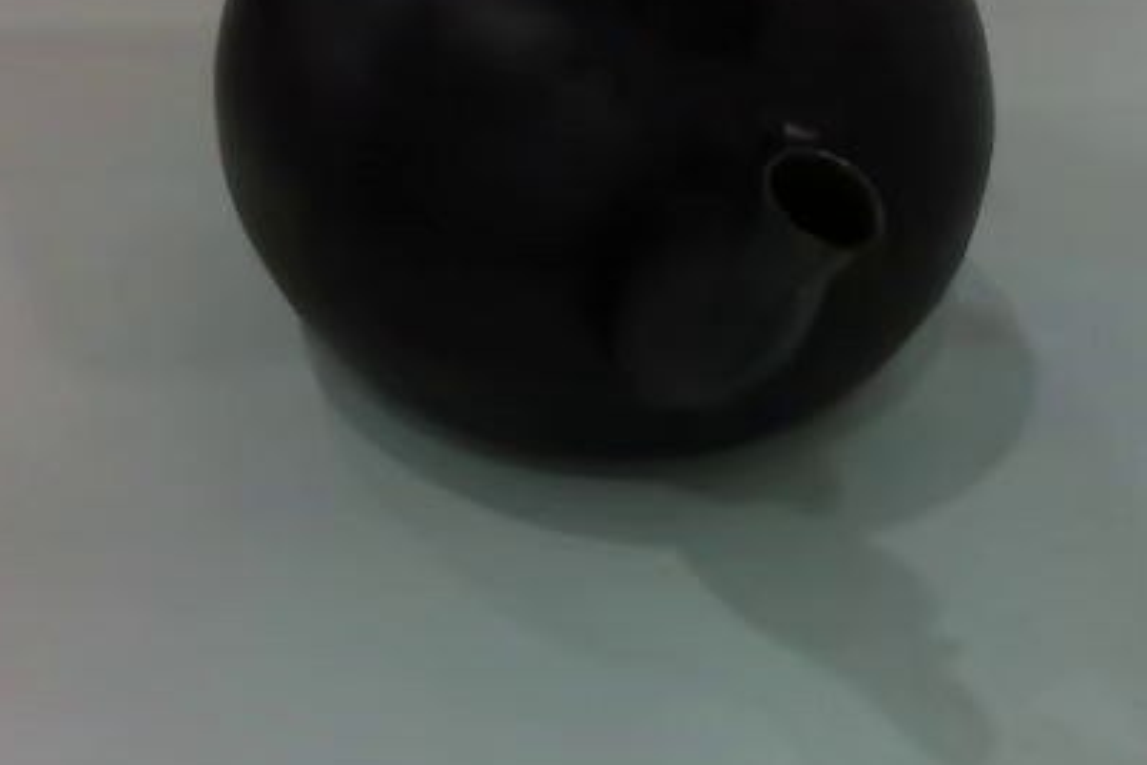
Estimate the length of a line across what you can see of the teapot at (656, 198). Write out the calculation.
Physical size ≈ 12.3 cm
Opposite edges: (235, 198), (982, 198)
Size in the image = 982 - 235 = 747 px
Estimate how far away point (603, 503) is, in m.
0.30
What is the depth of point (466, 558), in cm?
28.5
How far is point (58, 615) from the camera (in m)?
0.27
